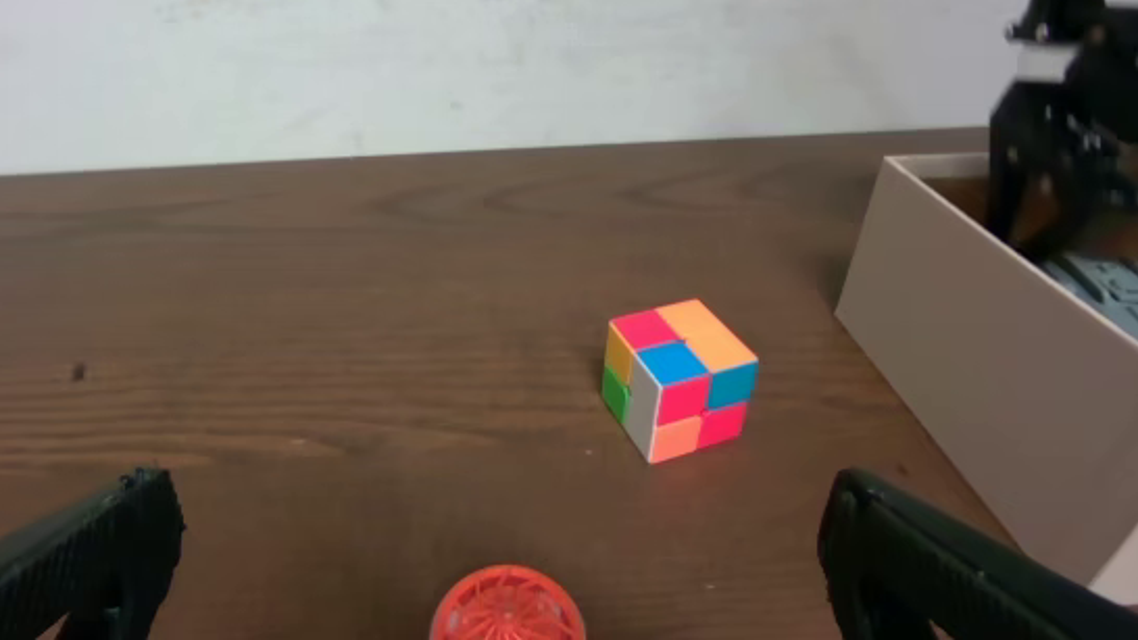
With a barrier placed midway between the orange round toy and the multicoloured cube at (680, 367), which side of it in the image, right or left, would the arm reach to grab the orange round toy?
(A) right
(B) left
B
Going left to right through the image, is the orange round toy the first of the multicoloured cube at (680, 367) and the orange round toy you would count?
(A) yes
(B) no
A
